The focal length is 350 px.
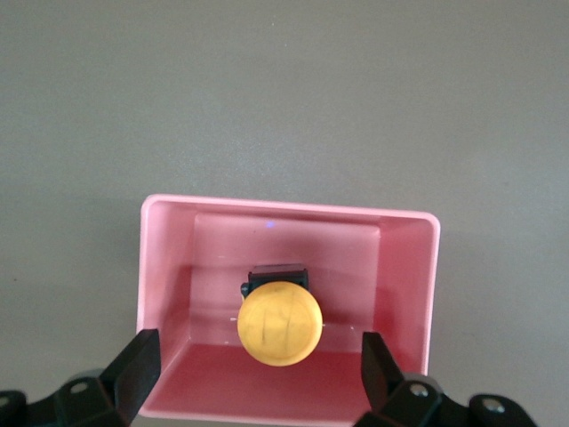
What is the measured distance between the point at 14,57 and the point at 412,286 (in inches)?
11.49

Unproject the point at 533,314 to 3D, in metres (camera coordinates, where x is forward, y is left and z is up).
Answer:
(0.243, -0.176, -0.071)

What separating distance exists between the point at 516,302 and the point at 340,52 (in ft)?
0.703

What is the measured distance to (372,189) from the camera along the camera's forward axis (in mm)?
237

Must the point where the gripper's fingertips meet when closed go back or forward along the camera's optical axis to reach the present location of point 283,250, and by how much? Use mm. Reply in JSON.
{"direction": "forward", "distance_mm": 71}

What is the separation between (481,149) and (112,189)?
0.837 feet

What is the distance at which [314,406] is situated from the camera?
181 millimetres

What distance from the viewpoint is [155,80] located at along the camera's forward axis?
23.0cm

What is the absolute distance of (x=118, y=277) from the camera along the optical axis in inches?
9.19

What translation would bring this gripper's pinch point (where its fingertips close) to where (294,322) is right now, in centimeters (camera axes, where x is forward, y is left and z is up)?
(-1.1, -1.4, 1.2)

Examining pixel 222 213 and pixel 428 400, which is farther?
pixel 222 213

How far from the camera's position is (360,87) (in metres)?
0.234

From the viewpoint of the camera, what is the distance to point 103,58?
0.229m

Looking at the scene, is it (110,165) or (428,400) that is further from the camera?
(110,165)

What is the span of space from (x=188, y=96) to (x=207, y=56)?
30 mm

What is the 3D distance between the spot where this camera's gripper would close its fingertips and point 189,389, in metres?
0.060

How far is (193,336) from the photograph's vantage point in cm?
23.3

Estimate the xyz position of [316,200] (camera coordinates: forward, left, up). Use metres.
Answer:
(0.237, -0.020, 0.010)

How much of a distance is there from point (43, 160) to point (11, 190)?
3.0 cm

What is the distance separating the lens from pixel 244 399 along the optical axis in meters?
0.182

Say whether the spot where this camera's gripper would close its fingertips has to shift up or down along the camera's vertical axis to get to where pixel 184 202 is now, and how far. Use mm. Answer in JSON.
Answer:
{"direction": "up", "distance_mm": 66}

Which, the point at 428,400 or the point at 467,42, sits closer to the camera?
the point at 428,400

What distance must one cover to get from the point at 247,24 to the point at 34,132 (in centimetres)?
16.1

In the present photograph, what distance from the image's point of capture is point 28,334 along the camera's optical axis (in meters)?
0.233

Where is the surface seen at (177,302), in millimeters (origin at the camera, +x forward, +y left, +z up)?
(208, 66, -53)
